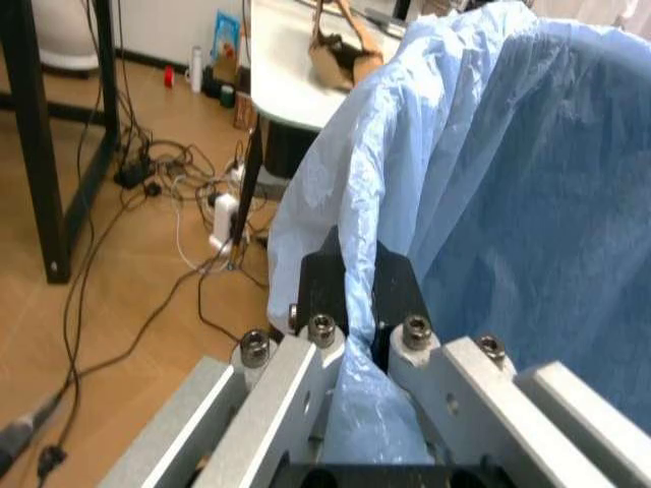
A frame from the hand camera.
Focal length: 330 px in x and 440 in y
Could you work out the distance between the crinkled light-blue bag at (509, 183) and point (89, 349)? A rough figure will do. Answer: roughly 44 inches
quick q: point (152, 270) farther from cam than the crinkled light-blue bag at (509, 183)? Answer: yes
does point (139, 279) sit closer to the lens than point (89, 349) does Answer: no
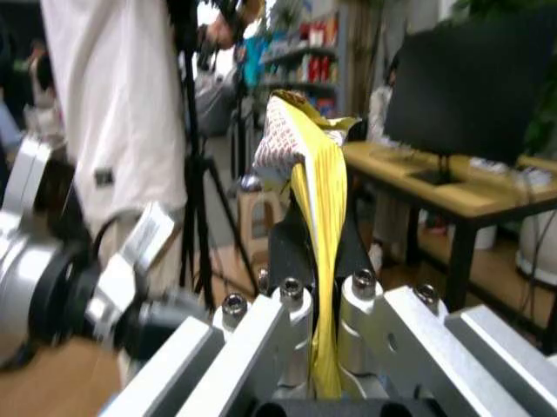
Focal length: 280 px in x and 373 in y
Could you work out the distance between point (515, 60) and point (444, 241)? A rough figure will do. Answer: roughly 74 inches
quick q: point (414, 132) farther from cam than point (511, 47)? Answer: yes
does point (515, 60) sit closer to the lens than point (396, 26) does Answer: yes
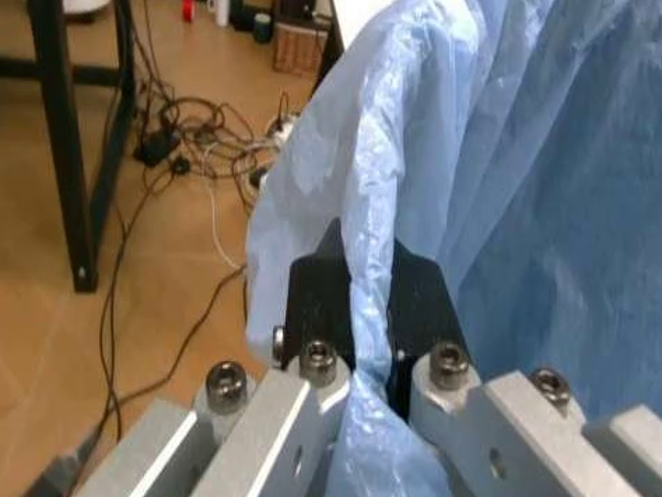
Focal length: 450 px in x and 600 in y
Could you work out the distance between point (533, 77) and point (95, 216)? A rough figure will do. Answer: roughly 54 inches
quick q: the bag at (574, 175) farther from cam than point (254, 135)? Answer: no
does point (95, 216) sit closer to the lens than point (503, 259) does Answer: no
